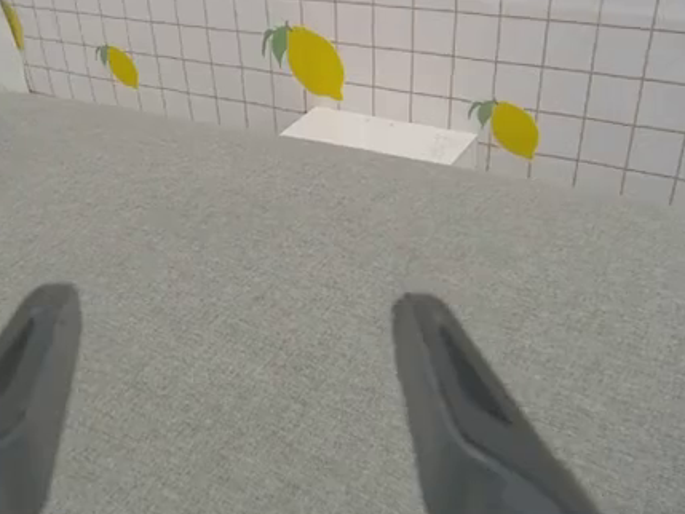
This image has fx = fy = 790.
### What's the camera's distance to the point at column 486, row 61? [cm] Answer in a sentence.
Along the camera's viewing axis, the point at column 486, row 61 is 89.8 cm out.

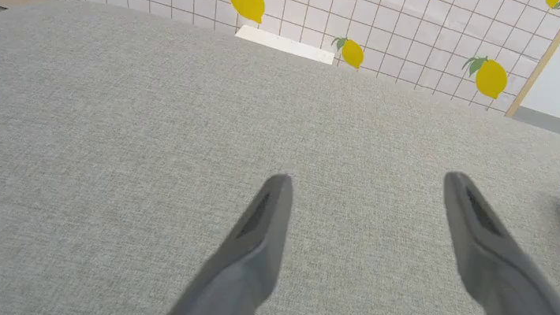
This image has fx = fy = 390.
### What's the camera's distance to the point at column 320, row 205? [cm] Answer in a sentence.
Along the camera's viewing axis, the point at column 320, row 205 is 24.0 cm out.

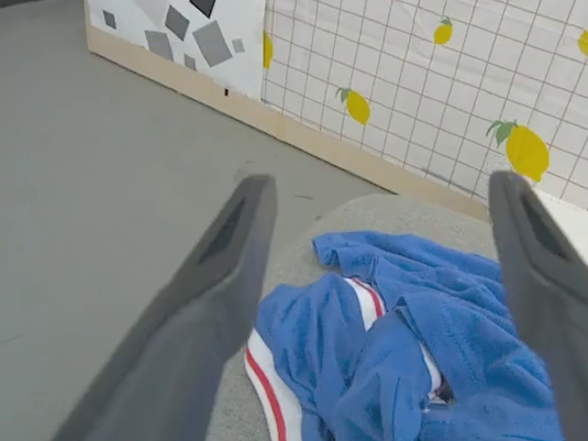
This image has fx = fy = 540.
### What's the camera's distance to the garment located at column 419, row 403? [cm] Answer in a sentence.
Along the camera's viewing axis, the garment located at column 419, row 403 is 22.5 cm out.

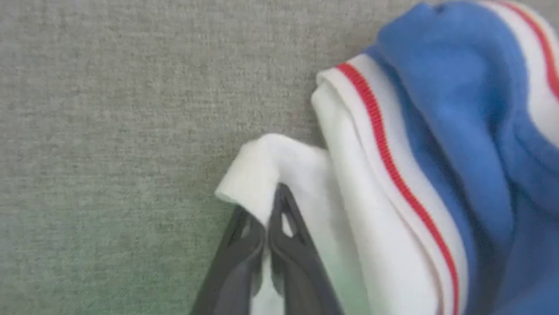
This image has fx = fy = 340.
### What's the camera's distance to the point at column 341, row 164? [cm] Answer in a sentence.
Along the camera's viewing axis, the point at column 341, row 164 is 10.1 cm out.

